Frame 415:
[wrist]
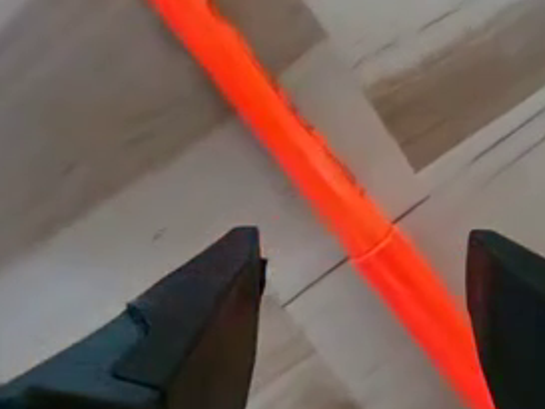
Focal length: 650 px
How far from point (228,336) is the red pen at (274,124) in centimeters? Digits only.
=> 4.9
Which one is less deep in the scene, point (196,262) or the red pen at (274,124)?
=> point (196,262)
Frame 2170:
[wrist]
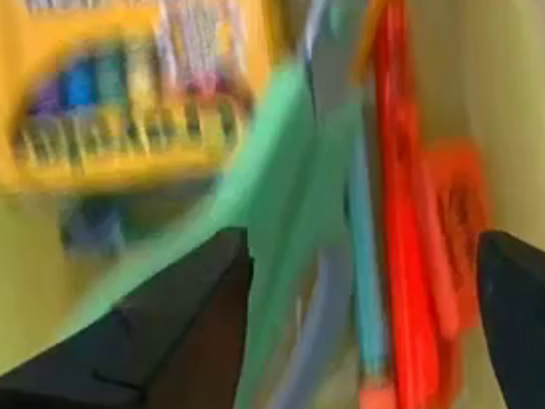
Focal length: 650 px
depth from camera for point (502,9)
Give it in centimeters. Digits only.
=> 16.1
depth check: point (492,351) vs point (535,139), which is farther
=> point (535,139)
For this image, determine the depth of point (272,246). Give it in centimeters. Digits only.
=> 14.5
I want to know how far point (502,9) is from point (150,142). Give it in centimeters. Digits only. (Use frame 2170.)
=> 9.5
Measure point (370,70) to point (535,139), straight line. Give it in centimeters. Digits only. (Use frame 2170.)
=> 5.1
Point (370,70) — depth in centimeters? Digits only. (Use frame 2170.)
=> 14.6
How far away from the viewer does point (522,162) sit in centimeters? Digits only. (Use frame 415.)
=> 12.4
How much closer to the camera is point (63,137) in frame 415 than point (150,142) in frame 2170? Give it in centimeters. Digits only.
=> 2.6
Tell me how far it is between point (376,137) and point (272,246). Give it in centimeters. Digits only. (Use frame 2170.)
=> 3.5
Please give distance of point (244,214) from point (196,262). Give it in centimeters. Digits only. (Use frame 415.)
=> 3.5
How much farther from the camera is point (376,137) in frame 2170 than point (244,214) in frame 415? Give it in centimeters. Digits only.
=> 2.3
